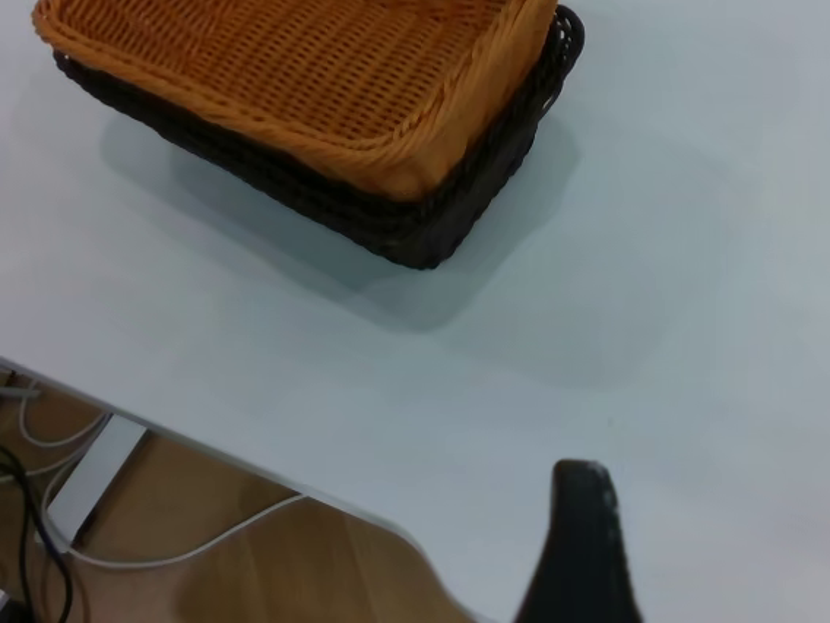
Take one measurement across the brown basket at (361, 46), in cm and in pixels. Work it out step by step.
Actual size ≈ 27.0 cm
Opposite edges: (79, 60), (535, 60)
Size in the image = 535 - 79 = 456 px
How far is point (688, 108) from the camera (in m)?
0.62
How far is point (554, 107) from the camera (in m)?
0.63
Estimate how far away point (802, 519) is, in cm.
46.8
